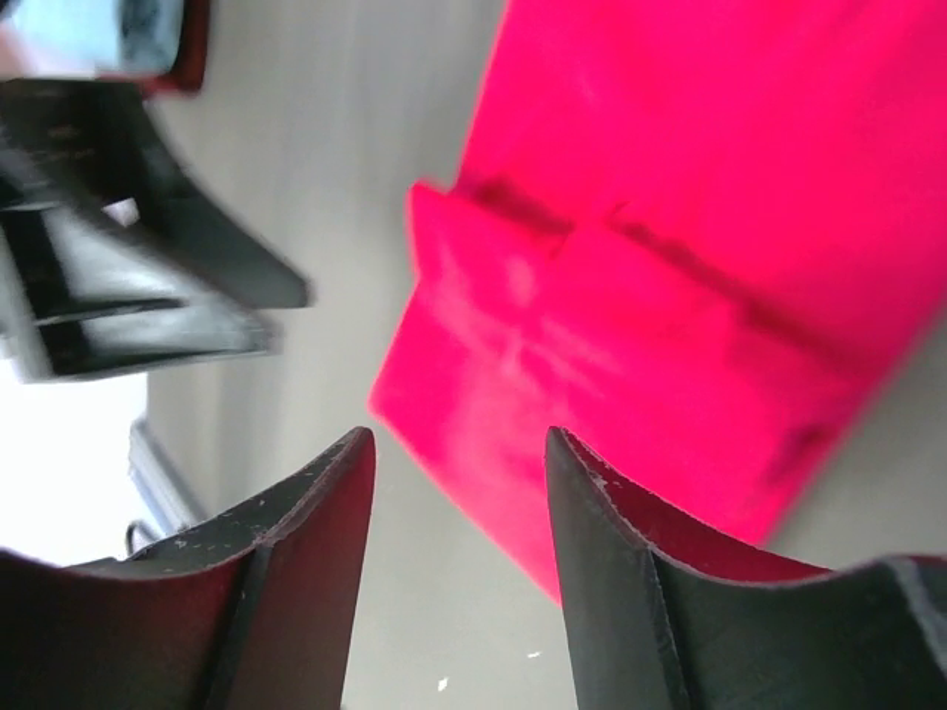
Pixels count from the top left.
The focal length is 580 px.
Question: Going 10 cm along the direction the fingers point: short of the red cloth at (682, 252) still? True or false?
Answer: False

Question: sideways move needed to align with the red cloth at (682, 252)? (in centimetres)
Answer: Estimate: 7.8 cm to the right.

